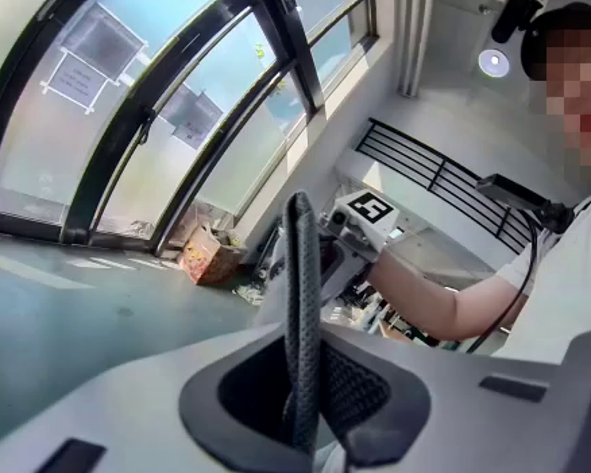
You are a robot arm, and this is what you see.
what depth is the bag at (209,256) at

It's 173.0cm away.

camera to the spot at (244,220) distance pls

Somewhere near 253.6cm.

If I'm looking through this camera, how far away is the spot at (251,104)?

145.5cm, roughly.

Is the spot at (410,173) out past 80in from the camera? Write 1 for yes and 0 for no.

1

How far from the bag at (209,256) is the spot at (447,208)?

Approximately 390.9cm.

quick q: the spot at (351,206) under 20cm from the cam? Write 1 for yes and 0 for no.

0

